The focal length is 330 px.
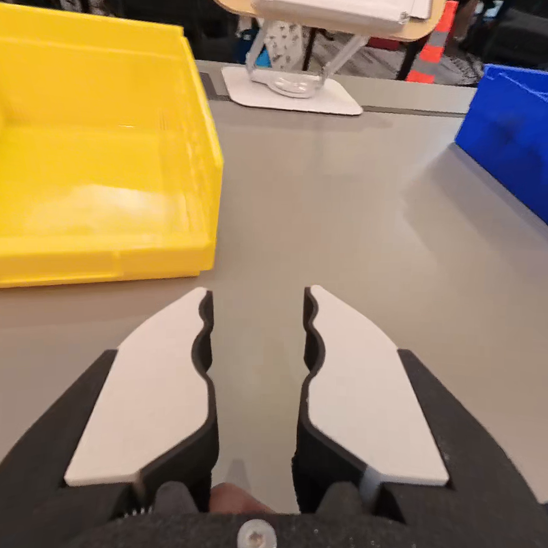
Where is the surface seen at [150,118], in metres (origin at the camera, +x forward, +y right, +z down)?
(0.424, -0.153, -0.186)

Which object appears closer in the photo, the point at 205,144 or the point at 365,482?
the point at 365,482

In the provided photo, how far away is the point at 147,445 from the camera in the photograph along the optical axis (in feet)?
0.203

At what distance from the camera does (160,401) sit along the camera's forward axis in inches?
2.85

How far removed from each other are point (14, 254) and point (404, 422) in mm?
228

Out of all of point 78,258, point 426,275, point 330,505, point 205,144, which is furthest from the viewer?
point 426,275

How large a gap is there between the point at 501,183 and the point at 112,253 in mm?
525

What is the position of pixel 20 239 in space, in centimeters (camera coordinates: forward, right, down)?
(19.9, -15.6, -1.9)

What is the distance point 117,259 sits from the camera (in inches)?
8.44

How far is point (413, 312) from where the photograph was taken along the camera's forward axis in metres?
0.284

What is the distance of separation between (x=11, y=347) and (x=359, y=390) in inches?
8.90

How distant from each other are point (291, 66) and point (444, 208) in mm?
2377

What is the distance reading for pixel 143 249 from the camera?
215 millimetres

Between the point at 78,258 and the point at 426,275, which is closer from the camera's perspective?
the point at 78,258

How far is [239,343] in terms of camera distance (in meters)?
0.232

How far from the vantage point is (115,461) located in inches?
2.29

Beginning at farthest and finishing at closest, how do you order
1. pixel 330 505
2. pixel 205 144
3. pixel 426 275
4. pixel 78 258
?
pixel 426 275, pixel 205 144, pixel 78 258, pixel 330 505

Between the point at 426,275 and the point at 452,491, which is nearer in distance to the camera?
the point at 452,491

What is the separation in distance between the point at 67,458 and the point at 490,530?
3.04 inches

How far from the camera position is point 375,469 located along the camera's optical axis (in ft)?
0.193

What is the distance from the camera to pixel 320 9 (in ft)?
1.482

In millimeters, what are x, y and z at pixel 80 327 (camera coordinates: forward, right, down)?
(218, -135, 38)

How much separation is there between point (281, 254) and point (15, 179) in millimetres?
263
